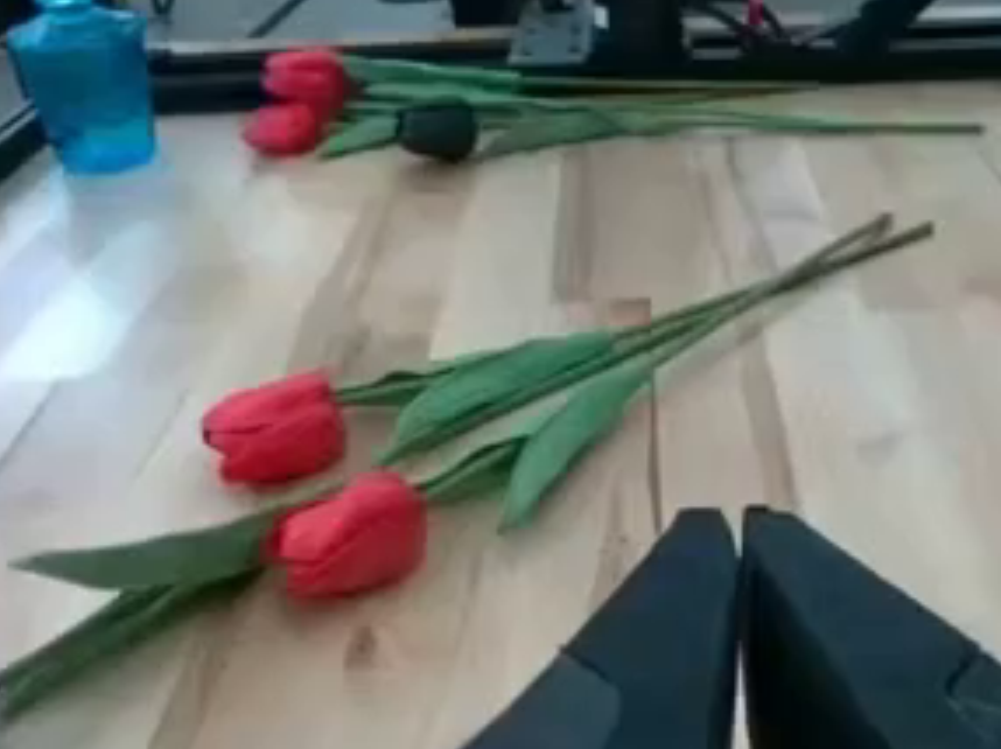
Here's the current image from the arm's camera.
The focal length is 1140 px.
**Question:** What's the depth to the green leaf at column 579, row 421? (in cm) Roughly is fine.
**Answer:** Around 40 centimetres

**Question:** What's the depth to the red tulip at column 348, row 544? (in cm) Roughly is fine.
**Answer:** Around 32 centimetres

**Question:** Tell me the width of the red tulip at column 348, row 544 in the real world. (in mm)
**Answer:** Around 28 millimetres

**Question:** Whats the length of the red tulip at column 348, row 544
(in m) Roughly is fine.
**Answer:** Around 0.04 metres

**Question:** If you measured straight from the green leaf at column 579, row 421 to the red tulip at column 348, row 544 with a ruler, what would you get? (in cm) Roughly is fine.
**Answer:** Around 10 centimetres

